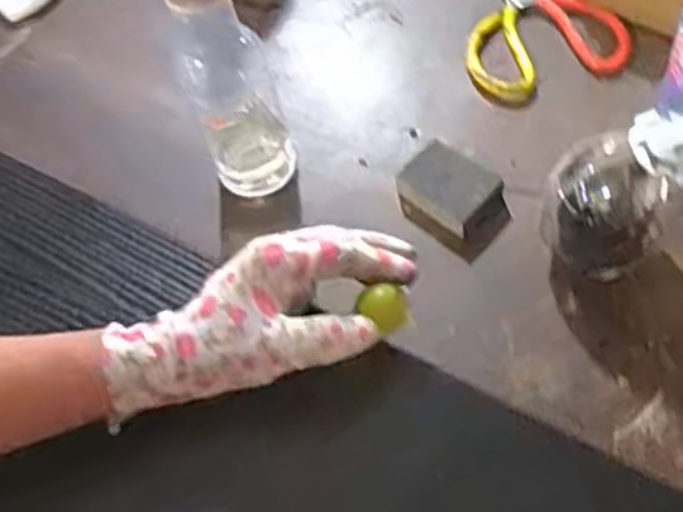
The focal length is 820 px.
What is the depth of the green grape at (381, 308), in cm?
45.5
